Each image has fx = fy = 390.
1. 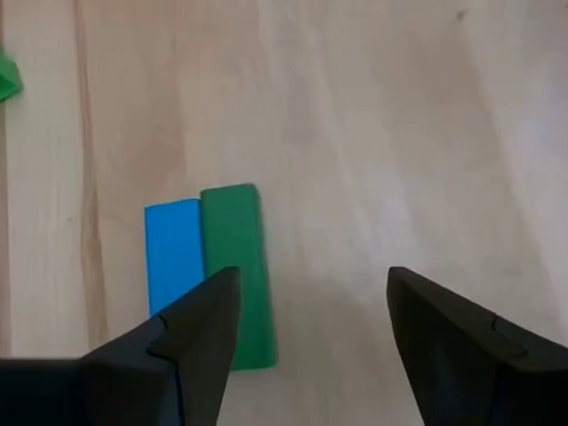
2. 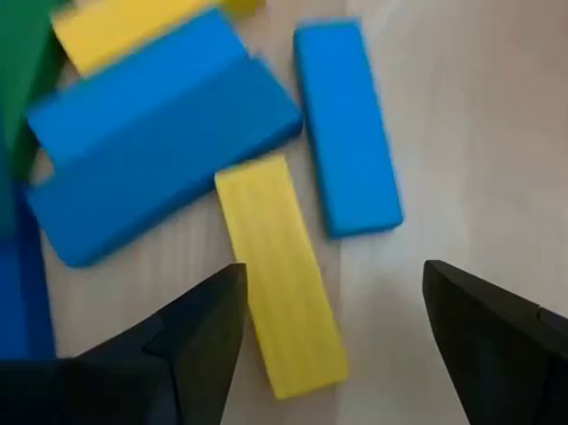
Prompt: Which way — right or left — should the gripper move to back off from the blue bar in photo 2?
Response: right

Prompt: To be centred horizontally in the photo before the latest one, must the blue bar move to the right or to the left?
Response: right

